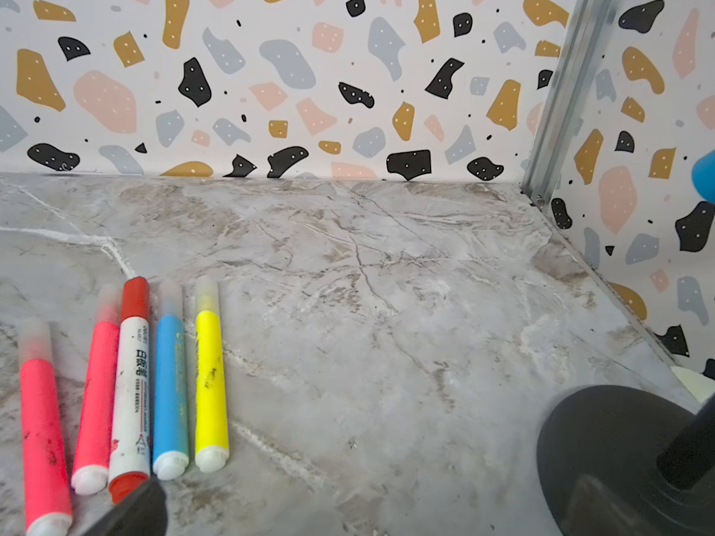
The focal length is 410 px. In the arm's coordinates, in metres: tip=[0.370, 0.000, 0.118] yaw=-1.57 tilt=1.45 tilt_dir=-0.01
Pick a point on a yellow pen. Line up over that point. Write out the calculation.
Yellow pen: at (210, 378)
Where the gripper would land: below the picture
Error right in the picture: about -0.083 m
Error up in the picture: about 0.106 m
Picture right, in the arm's axes = (cos(yaw), sin(yaw)) = (cos(-1.57), sin(-1.57)) = (0.001, -1.000)
Picture up, in the arm's axes = (-sin(yaw), cos(yaw)) = (1.000, 0.001)
Move = error right * picture right + error up * picture up = -0.083 * (0.001, -1.000) + 0.106 * (1.000, 0.001) = (0.106, 0.083) m
New position = tip + move = (0.370, 0.000) + (0.106, 0.083) = (0.476, 0.083) m
Distance to move = sqrt(0.106^2 + 0.083^2) = 0.135 m
Lined up before the move (within 0.02 m)? 0.135 >= 0.02, so no
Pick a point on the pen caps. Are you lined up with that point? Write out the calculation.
Pen caps: at (135, 296)
Where the gripper would land: below the picture
Error right in the picture: about -0.150 m
Error up in the picture: about 0.163 m
Picture right, in the arm's axes = (cos(yaw), sin(yaw)) = (cos(-1.57), sin(-1.57)) = (0.001, -1.000)
Picture up, in the arm's axes = (-sin(yaw), cos(yaw)) = (1.000, 0.001)
Move = error right * picture right + error up * picture up = -0.150 * (0.001, -1.000) + 0.163 * (1.000, 0.001) = (0.163, 0.150) m
New position = tip + move = (0.370, 0.000) + (0.163, 0.150) = (0.533, 0.150) m
Distance to move = sqrt(0.163^2 + 0.150^2) = 0.222 m
Lined up (within 0.02 m)? 0.222 >= 0.02, so no
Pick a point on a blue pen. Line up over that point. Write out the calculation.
Blue pen: at (171, 383)
Where the gripper would land: below the picture
Error right in the picture: about -0.103 m
Error up in the picture: about 0.101 m
Picture right, in the arm's axes = (cos(yaw), sin(yaw)) = (cos(-1.57), sin(-1.57)) = (0.001, -1.000)
Picture up, in the arm's axes = (-sin(yaw), cos(yaw)) = (1.000, 0.001)
Move = error right * picture right + error up * picture up = -0.103 * (0.001, -1.000) + 0.101 * (1.000, 0.001) = (0.101, 0.103) m
New position = tip + move = (0.370, 0.000) + (0.101, 0.103) = (0.471, 0.103) m
Distance to move = sqrt(0.101^2 + 0.103^2) = 0.144 m
Lined up before the move (within 0.02 m)? 0.144 >= 0.02, so no
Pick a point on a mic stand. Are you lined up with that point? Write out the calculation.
Mic stand: at (668, 486)
Where the gripper would land: below the picture
Error right in the picture: about 0.147 m
Error up in the picture: about 0.058 m
Picture right, in the arm's axes = (cos(yaw), sin(yaw)) = (cos(-1.57), sin(-1.57)) = (0.001, -1.000)
Picture up, in the arm's axes = (-sin(yaw), cos(yaw)) = (1.000, 0.001)
Move = error right * picture right + error up * picture up = 0.147 * (0.001, -1.000) + 0.058 * (1.000, 0.001) = (0.058, -0.147) m
New position = tip + move = (0.370, 0.000) + (0.058, -0.147) = (0.428, -0.147) m
Distance to move = sqrt(0.058^2 + (-0.147)^2) = 0.158 m
Lined up (within 0.02 m)? 0.158 >= 0.02, so no
